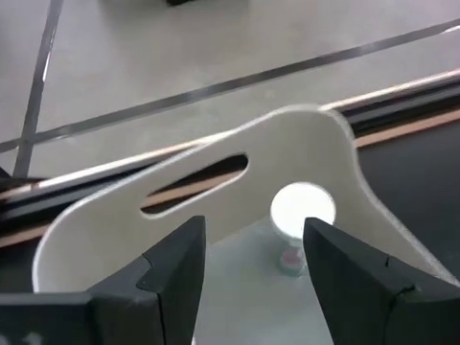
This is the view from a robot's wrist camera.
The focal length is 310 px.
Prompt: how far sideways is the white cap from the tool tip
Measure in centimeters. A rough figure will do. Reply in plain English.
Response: It comes to 2 centimetres right.

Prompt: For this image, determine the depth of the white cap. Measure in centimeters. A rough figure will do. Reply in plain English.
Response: I'd say 14 centimetres.

